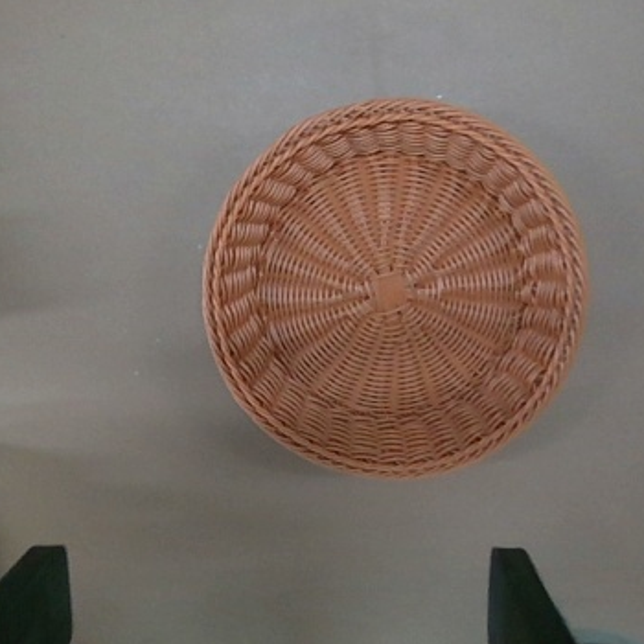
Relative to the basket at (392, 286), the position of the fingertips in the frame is lower.
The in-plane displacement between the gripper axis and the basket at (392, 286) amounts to 59 mm right and 17 mm up.
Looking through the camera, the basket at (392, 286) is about 585 mm away.
